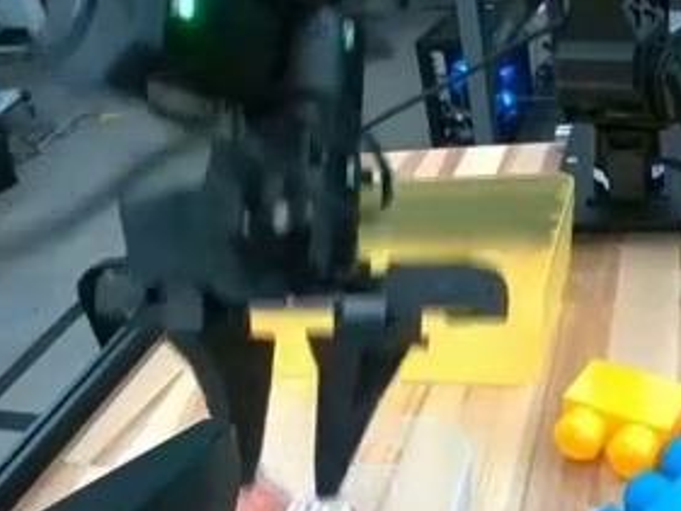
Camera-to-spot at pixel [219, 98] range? Around 30.4 cm.
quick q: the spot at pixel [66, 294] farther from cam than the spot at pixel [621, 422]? yes
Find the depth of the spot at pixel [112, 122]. I'd estimate 456.8 cm.
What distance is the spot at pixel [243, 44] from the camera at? About 30.0 cm from the camera.
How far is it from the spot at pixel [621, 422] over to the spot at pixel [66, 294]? Approximately 258.1 cm.
